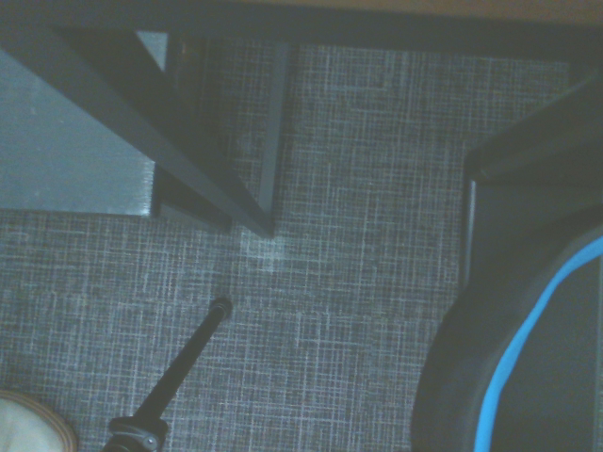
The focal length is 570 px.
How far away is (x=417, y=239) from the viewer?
0.82 meters

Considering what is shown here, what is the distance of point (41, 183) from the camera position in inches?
15.87

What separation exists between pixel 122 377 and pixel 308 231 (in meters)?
0.34

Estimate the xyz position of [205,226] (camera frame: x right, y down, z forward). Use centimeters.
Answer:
(-11.5, 0.7, 67.9)

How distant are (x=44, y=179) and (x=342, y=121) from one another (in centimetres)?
51.1

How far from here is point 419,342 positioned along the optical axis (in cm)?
81.1

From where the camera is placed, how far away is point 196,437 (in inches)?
32.02

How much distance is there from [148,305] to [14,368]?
8.33 inches

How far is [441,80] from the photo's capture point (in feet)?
2.76

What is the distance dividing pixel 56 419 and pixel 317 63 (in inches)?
24.95

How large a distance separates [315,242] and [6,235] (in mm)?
456

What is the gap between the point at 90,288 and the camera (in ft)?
2.74

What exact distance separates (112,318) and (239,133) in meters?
0.33

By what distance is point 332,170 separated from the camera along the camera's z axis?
0.83 m

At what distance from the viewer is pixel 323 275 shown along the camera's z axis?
32.41 inches

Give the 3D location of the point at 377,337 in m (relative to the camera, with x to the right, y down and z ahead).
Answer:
(0.106, 0.166, 0.813)

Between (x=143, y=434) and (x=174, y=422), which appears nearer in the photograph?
(x=143, y=434)

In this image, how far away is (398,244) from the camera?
2.702ft

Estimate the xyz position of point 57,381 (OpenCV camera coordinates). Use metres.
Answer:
(-0.353, 0.231, 0.828)

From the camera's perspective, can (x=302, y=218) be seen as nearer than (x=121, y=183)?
No

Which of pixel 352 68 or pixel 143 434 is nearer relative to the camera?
pixel 143 434
